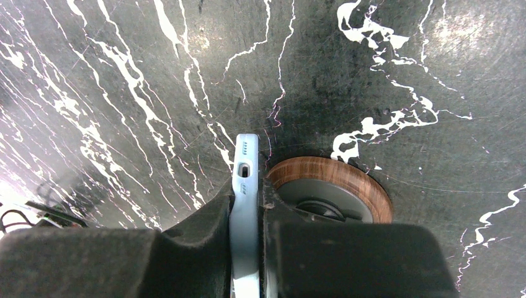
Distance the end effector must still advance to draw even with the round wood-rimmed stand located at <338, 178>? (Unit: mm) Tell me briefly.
Roughly 12 mm.
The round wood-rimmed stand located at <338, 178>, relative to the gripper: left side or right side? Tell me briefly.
Right, I think.
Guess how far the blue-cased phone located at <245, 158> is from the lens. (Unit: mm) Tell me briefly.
About 134 mm from the camera.
